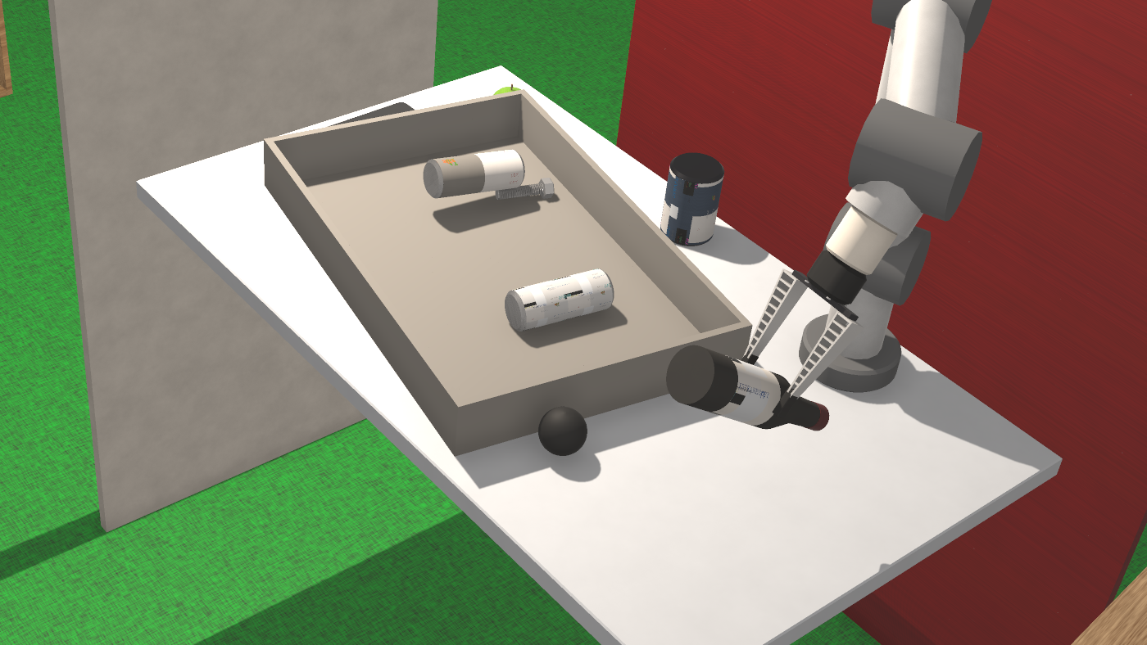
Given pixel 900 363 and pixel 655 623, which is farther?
pixel 900 363

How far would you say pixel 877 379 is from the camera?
2.081m

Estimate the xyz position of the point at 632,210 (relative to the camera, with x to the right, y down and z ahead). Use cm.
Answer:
(7.8, -14.8, 223.3)

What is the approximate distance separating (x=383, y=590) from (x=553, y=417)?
3.443 feet

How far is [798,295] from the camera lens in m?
1.757

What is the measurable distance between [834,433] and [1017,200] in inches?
20.42

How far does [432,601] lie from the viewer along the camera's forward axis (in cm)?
285.1

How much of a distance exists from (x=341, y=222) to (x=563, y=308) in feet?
1.179

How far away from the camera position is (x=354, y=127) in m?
2.328

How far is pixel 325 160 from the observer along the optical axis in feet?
7.669

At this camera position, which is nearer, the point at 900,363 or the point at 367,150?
the point at 900,363

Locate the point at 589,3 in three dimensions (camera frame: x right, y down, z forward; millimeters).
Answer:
(44, -882, 4651)

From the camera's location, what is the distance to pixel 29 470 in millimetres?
3003

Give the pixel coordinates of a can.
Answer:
(559, 299)

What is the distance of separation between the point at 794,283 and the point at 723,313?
0.351m

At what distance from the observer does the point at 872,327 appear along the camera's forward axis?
2.059 metres

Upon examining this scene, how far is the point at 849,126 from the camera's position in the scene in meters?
2.521

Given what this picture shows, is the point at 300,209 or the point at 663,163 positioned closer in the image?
the point at 300,209
